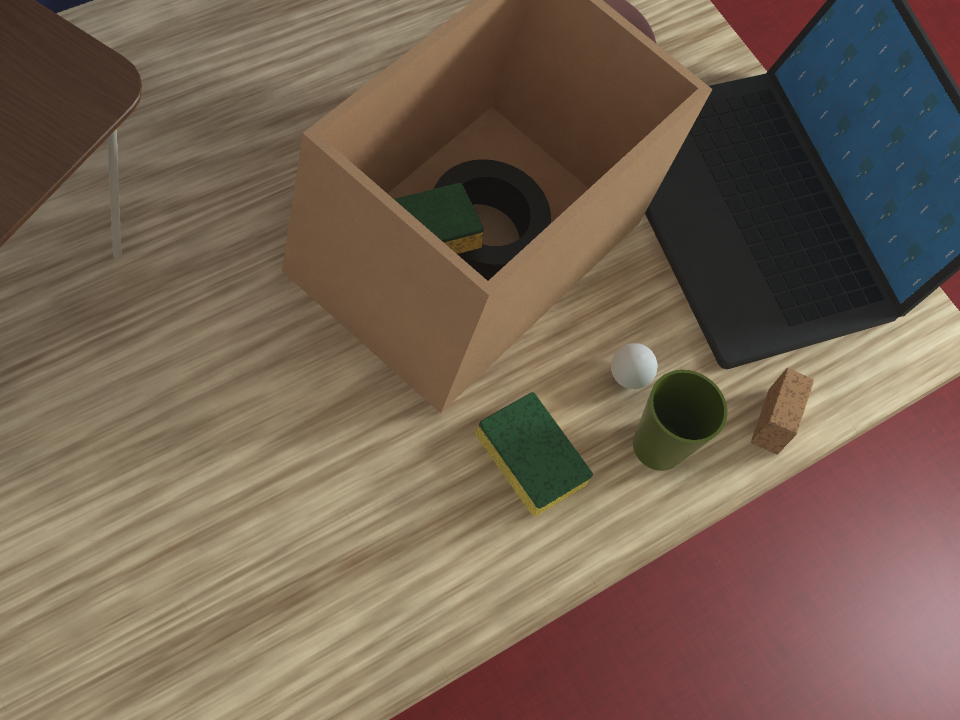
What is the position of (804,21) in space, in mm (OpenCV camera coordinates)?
(551, -574, 2503)

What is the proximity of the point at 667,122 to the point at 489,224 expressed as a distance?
24.4 cm

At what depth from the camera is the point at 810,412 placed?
4.613 ft

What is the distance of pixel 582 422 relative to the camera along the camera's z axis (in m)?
1.35

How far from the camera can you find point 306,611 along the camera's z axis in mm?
1224

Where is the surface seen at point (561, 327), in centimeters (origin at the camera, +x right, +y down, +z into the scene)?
(7.7, -3.1, 139.5)

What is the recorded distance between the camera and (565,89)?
1.39m

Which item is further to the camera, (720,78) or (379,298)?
(720,78)

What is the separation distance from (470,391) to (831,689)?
88.6 centimetres

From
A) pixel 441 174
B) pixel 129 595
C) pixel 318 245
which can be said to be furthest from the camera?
pixel 441 174

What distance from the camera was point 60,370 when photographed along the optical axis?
1277mm

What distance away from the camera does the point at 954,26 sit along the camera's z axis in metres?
2.57

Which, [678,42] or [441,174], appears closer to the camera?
[441,174]

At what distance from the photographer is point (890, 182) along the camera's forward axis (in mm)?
1446

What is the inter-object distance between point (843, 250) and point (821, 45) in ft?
0.69

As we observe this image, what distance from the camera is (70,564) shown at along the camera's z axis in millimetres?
1203

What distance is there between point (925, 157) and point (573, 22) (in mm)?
366
